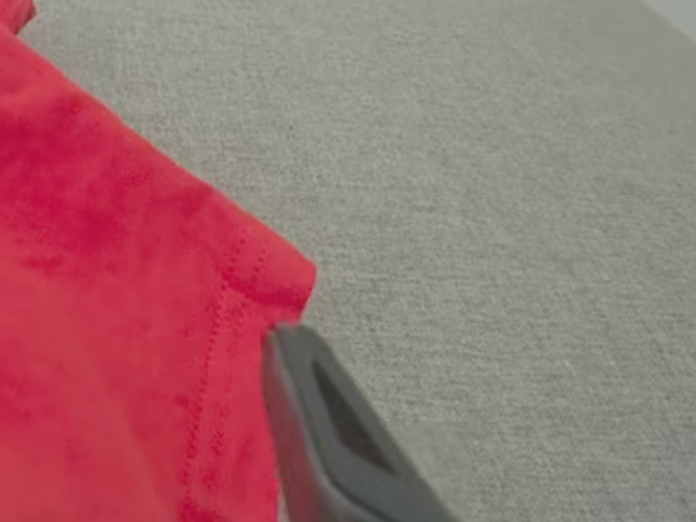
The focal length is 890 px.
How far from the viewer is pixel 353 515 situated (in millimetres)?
84

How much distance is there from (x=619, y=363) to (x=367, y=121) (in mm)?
104

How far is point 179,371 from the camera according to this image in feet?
0.585

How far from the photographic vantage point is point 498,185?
0.915ft

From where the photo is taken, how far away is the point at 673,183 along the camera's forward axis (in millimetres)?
314

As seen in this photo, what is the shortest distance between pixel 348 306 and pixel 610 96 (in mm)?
185

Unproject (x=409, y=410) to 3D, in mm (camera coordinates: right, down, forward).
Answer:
(13, 32, 198)

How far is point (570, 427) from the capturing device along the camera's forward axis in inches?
8.25

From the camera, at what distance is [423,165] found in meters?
0.275

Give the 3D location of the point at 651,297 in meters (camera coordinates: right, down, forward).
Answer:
(0.078, 0.010, 0.258)

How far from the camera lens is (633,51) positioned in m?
0.417

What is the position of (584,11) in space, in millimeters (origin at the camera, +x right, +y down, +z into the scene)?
(103, -111, 444)

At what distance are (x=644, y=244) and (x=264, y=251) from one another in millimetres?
122

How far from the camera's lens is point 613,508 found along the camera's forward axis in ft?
0.643

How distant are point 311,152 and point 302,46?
0.236ft

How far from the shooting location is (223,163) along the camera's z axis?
0.803ft
